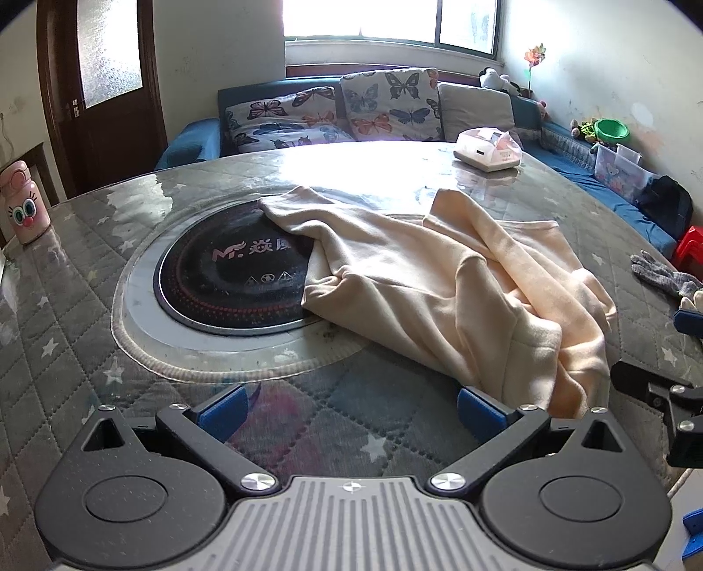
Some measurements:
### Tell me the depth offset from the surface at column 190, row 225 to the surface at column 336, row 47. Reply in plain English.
Roughly 1.57 meters farther from the camera.

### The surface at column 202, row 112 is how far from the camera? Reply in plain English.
1.53 meters or so.

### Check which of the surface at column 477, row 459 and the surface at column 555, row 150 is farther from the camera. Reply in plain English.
My answer is the surface at column 555, row 150.

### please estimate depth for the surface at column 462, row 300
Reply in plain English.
The depth is 0.20 meters.

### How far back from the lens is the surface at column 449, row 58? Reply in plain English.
Depth: 2.16 meters.

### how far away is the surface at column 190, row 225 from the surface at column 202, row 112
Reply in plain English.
Somewhere around 1.73 meters.

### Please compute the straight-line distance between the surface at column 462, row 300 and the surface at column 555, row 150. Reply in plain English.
I get 2.50 meters.

